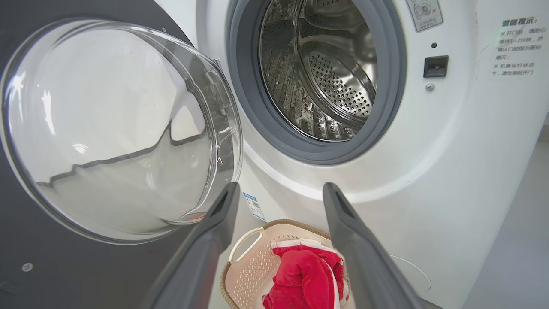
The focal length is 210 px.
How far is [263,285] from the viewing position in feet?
1.83

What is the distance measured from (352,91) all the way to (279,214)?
1.517ft

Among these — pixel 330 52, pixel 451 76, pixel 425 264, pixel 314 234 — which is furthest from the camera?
pixel 330 52

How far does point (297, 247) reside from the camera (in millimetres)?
535

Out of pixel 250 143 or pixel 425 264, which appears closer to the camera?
pixel 425 264

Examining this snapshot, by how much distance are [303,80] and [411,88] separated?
0.56 metres

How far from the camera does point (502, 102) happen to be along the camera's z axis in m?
0.19

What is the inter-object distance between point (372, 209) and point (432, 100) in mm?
203

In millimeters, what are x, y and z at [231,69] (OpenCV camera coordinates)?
(-90, -220, 450)

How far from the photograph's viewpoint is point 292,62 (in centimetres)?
72.6

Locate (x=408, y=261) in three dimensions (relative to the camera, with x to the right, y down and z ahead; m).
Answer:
(0.258, 0.172, 0.394)

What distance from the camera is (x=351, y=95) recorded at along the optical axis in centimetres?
69.1

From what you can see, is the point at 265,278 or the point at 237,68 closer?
the point at 237,68

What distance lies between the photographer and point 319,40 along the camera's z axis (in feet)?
2.19

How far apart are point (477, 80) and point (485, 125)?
0.158ft

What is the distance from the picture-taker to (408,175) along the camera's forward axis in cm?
30.8

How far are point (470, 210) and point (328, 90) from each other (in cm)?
58.8

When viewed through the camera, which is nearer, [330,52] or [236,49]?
[236,49]

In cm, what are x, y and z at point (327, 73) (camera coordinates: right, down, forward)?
(18.4, -33.8, 71.6)

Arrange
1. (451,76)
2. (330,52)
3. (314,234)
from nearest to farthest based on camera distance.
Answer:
(451,76) < (314,234) < (330,52)

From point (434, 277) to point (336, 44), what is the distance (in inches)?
25.69

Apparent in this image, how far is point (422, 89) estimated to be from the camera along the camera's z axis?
250 mm

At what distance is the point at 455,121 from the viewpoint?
0.764 ft
